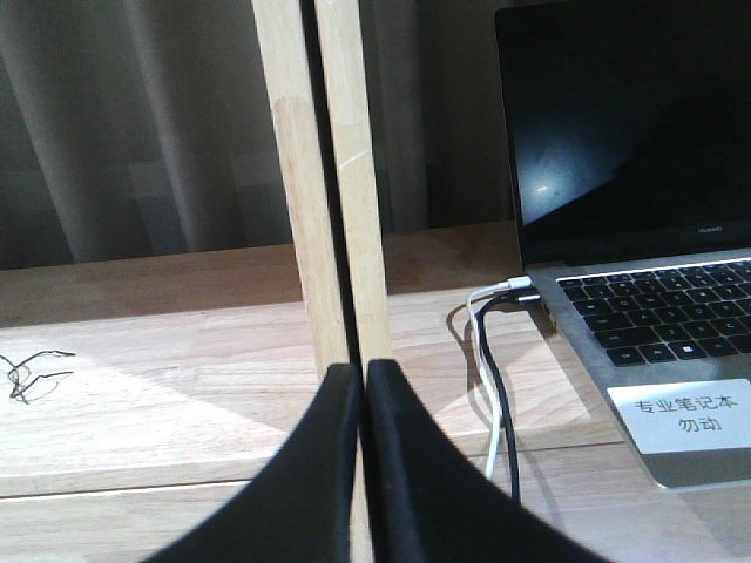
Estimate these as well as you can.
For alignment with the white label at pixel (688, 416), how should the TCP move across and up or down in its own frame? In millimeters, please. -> Right 176 mm, down 122 mm.
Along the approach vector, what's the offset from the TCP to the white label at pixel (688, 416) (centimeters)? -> 15.5 cm.
